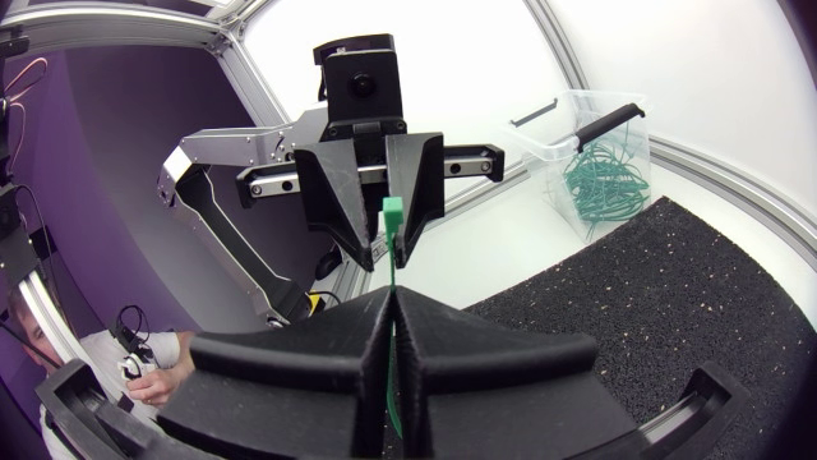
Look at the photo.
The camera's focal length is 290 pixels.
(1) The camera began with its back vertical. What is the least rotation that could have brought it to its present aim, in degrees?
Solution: 22
